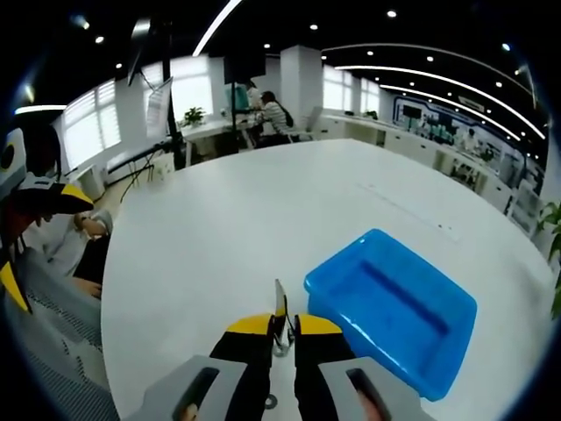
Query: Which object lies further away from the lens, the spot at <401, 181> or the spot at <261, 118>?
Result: the spot at <261, 118>
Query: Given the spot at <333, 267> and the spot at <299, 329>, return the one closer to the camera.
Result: the spot at <299, 329>
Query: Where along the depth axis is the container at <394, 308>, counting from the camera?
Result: 6.6 inches
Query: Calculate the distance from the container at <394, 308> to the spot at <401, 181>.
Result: 17.1 inches
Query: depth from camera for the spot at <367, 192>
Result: 15.6 inches
